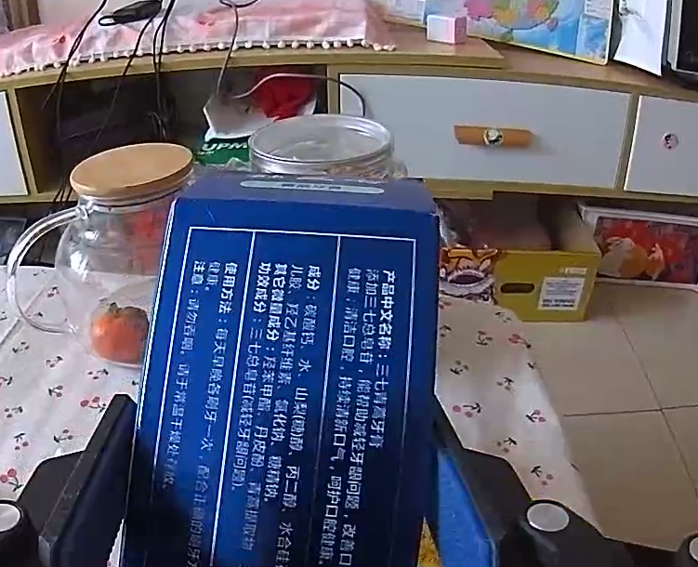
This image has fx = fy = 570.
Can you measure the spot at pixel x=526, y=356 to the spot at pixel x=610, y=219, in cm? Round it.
approx. 68 centimetres
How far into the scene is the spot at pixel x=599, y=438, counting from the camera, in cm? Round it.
approx. 71 centimetres
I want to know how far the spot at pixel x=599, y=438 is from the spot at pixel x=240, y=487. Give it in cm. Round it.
approx. 73 centimetres
